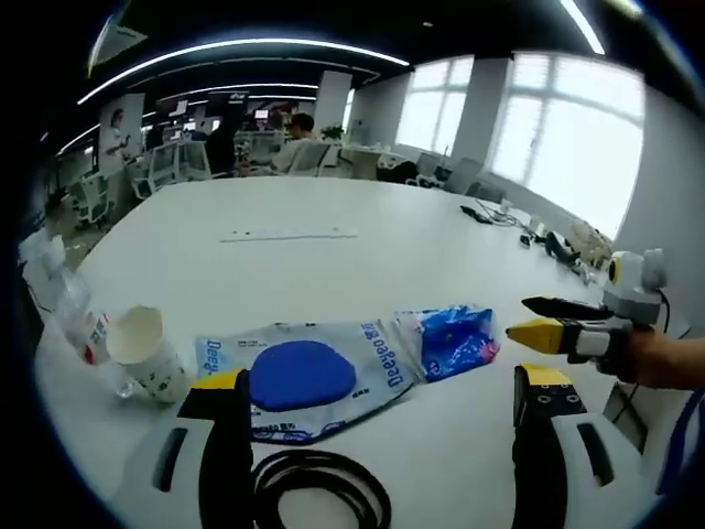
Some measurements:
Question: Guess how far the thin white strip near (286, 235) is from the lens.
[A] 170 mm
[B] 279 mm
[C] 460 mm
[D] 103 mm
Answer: C

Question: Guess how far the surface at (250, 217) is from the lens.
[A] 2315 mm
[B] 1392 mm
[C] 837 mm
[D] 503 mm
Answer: D

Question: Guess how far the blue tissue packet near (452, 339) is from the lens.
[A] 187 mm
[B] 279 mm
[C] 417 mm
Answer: B

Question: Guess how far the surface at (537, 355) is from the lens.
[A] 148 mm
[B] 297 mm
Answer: B

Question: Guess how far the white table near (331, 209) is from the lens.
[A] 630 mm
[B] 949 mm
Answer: A

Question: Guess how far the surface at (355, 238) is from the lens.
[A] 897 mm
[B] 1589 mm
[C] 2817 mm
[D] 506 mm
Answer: D

